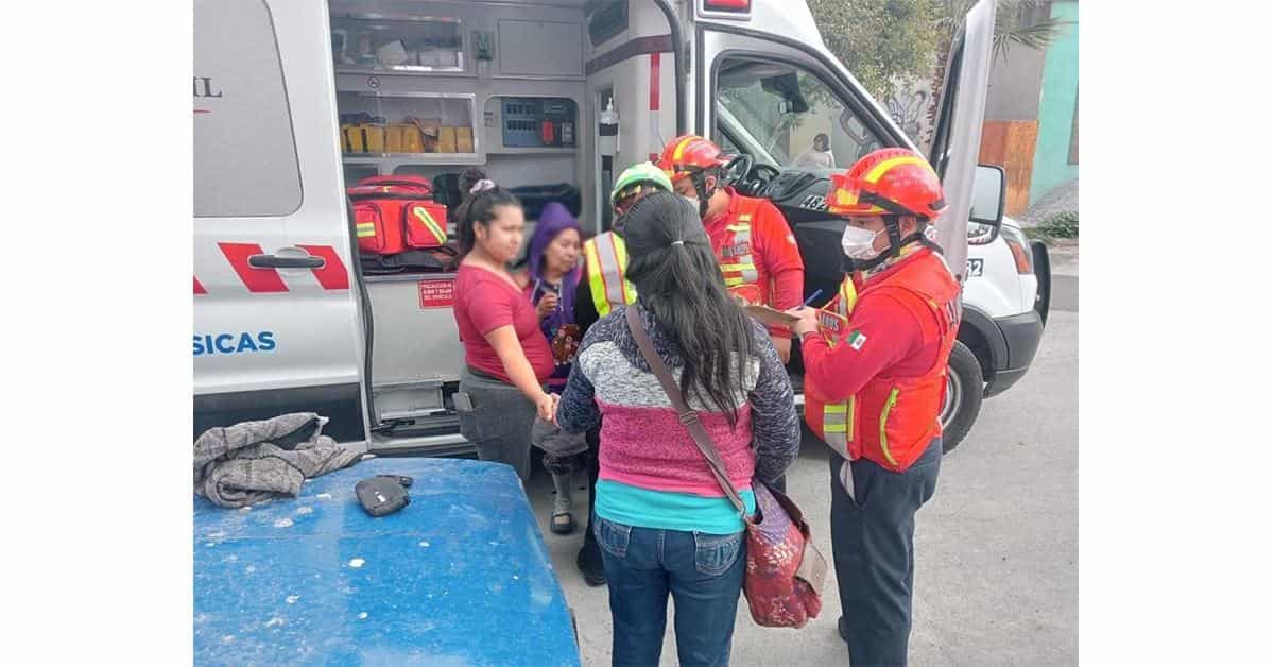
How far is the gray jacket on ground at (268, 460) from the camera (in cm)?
185.9
